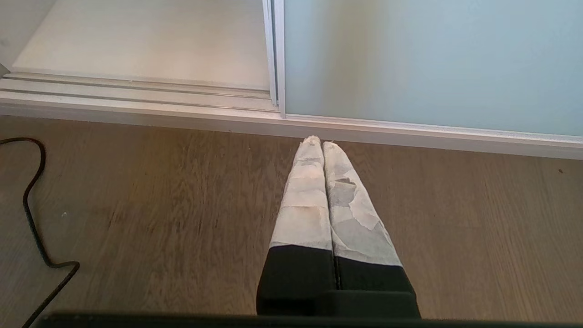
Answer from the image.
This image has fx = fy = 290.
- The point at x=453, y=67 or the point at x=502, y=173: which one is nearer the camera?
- The closer one is the point at x=453, y=67.
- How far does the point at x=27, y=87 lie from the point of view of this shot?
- It's about 79.5 cm away.
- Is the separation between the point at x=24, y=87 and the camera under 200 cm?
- Yes.
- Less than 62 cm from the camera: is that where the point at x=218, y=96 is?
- No.
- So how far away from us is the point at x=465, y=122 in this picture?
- Somewhere near 73.3 cm.
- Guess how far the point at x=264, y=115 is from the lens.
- Maybe 77.9 cm.
